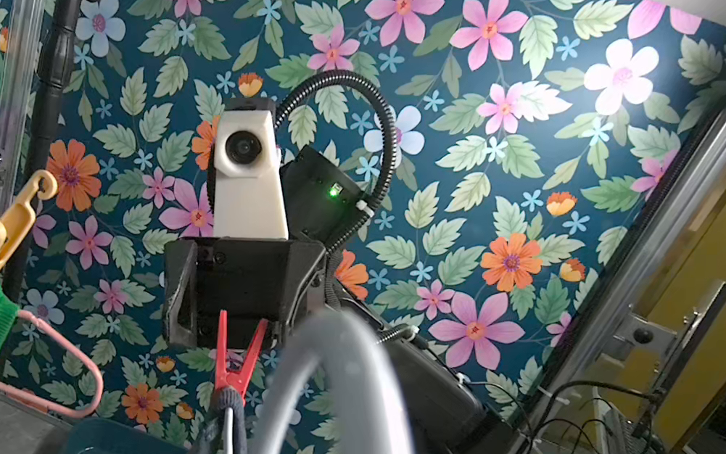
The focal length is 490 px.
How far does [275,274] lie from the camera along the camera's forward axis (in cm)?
31.3

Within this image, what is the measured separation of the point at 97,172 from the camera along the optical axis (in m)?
0.811

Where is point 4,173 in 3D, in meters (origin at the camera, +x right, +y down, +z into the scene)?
(-0.648, -0.101, 0.773)

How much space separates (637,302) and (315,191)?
2.317 ft

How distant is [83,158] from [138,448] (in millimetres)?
525

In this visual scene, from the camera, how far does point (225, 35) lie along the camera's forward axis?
2.618 ft

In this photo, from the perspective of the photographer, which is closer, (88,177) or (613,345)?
(88,177)

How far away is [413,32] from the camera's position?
824 mm

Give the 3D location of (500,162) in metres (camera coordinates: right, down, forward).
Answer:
(0.199, -0.089, 0.870)

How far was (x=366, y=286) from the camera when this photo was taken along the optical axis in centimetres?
89.3

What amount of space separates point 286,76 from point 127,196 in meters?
0.339

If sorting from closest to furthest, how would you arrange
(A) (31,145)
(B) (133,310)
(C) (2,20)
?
(A) (31,145), (C) (2,20), (B) (133,310)

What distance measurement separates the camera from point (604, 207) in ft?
2.940

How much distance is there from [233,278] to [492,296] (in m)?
0.674

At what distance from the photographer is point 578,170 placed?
88.2 cm

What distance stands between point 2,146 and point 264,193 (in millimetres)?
746

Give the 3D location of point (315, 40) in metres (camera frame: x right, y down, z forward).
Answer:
(-0.084, -0.269, 0.812)

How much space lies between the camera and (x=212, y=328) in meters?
0.310

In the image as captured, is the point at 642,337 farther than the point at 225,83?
Yes

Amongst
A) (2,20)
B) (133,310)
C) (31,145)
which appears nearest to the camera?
(31,145)

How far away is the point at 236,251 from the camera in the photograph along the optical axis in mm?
309

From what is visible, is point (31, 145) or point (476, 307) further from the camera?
point (476, 307)

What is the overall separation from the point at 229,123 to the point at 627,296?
79.6 centimetres
